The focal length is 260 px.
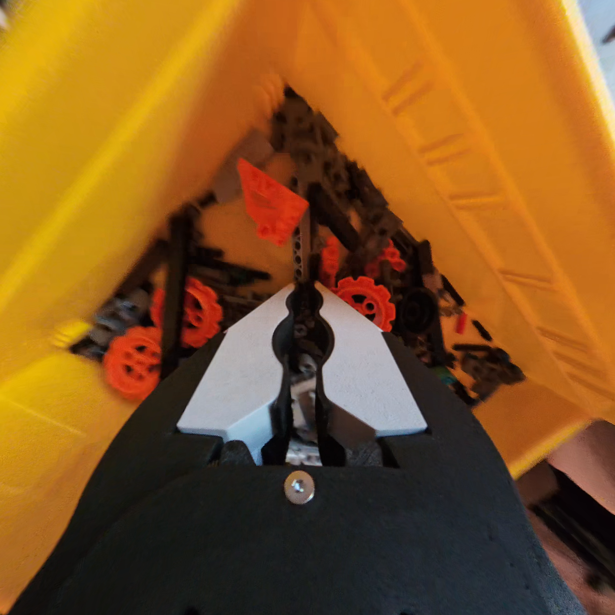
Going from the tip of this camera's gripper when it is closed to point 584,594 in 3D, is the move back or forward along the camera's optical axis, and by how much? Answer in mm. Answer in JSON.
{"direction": "forward", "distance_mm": 1824}

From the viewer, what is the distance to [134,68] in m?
0.06

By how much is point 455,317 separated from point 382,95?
5.98 inches

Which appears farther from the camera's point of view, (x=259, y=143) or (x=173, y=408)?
(x=259, y=143)

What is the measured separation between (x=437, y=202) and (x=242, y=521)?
0.13 m

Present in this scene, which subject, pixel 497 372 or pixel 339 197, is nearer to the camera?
pixel 339 197

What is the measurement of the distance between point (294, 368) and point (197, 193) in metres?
0.11

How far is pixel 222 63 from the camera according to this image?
0.07m

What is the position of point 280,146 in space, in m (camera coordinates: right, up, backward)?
(-0.014, 0.081, -0.130)

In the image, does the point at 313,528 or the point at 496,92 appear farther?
the point at 496,92

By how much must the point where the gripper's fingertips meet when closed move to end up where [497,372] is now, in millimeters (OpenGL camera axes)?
(147, -64, -46)

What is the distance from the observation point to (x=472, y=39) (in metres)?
0.06

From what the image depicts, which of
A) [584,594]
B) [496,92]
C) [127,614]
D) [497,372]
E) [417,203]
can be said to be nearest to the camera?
[127,614]

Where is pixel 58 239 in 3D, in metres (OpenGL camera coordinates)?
(-0.073, 0.020, -0.075)

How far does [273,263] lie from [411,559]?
0.14m

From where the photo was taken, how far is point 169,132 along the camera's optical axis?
7.9 centimetres

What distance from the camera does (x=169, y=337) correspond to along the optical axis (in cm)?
13.0

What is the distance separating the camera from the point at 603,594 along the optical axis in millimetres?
2015

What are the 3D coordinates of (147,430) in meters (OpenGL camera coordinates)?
(-0.040, -0.031, -0.064)

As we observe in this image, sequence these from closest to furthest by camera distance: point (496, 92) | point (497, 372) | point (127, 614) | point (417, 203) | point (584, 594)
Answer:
point (127, 614) < point (496, 92) < point (417, 203) < point (497, 372) < point (584, 594)

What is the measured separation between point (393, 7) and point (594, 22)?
0.17 m

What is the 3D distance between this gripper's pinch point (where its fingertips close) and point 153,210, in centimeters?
8.2

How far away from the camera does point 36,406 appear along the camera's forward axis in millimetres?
117

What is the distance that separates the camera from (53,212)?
66 millimetres

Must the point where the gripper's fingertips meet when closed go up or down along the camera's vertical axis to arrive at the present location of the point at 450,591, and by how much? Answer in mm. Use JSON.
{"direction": "down", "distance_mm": 57}

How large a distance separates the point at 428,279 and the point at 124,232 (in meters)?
0.15

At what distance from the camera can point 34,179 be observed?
0.06m
